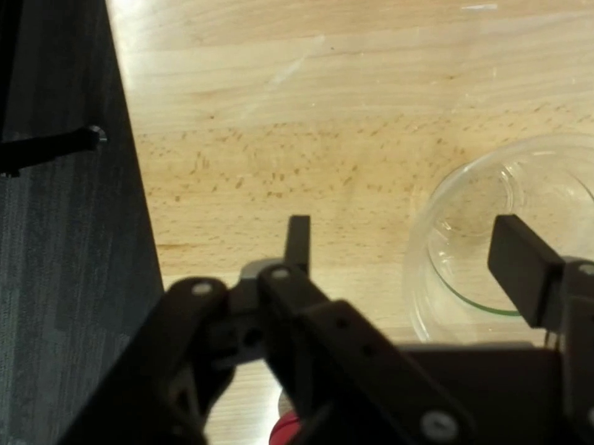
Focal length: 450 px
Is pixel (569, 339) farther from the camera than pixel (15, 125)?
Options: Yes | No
No
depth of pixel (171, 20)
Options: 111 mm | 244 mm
244 mm
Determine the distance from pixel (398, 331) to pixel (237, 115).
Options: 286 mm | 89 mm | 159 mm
159 mm
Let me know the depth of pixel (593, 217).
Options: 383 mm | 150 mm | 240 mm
240 mm
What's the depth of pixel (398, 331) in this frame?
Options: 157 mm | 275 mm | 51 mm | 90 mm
275 mm
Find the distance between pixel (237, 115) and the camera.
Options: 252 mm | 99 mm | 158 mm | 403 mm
252 mm
